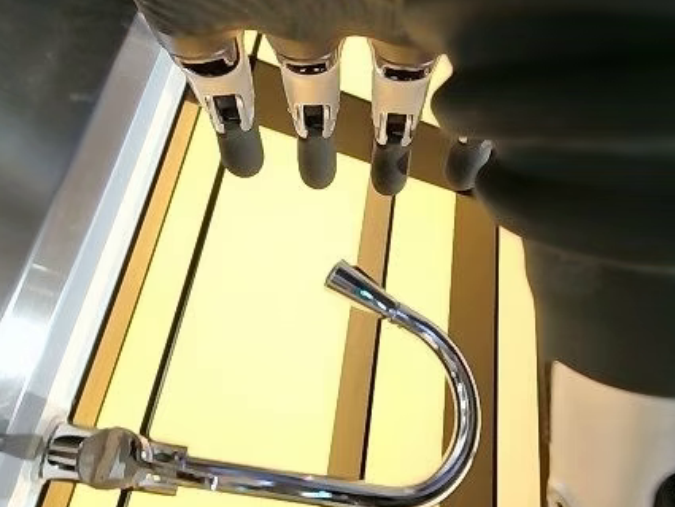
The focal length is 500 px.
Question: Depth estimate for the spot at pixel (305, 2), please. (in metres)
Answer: I'd say 0.09 m.

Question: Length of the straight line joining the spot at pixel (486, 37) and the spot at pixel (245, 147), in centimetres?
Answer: 13 cm

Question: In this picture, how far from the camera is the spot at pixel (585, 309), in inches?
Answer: Depth: 3 in.

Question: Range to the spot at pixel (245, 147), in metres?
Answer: Somewhere near 0.18 m.

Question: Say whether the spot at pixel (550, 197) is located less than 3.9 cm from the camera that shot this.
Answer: No

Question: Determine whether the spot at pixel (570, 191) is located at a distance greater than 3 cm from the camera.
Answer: Yes

